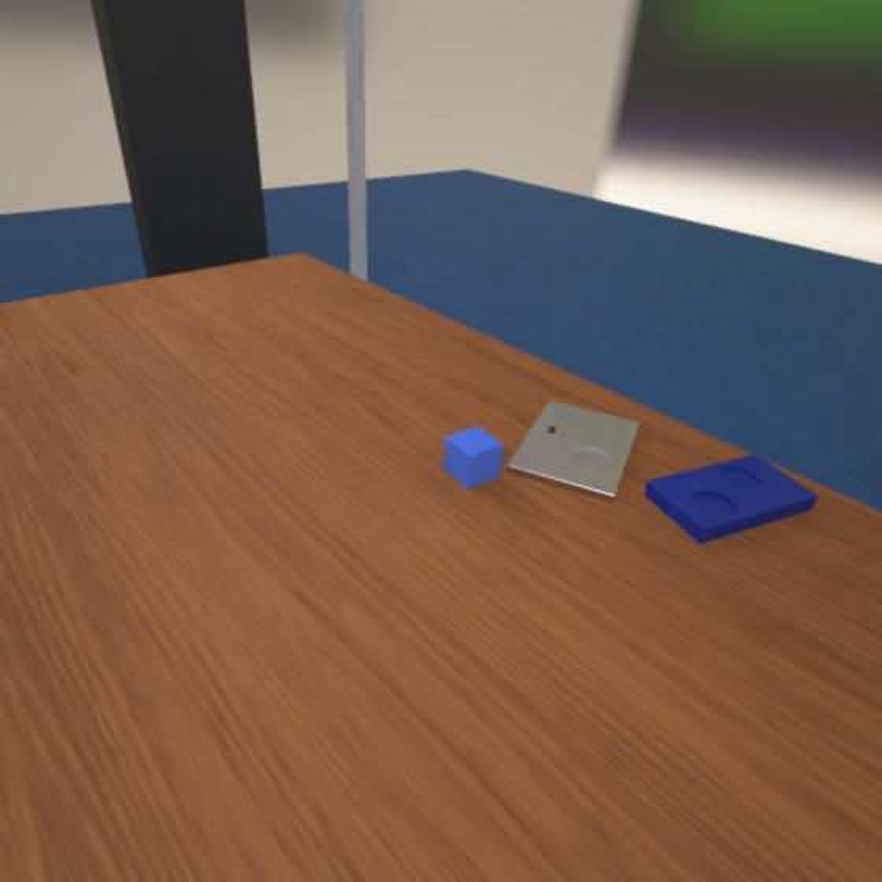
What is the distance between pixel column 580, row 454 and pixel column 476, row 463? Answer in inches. 4.8 in
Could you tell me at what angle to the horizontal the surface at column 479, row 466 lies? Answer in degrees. 90 degrees
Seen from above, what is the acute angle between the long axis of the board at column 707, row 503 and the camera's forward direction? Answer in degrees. 65 degrees
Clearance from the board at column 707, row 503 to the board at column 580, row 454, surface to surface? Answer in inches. 0.9 in
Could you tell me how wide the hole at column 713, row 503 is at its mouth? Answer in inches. 1.4 in
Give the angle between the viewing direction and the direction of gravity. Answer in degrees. 58 degrees
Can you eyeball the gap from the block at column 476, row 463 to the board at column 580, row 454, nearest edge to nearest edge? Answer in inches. 0.4 in
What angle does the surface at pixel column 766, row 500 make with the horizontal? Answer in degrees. 0 degrees
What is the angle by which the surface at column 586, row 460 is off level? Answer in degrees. 7 degrees
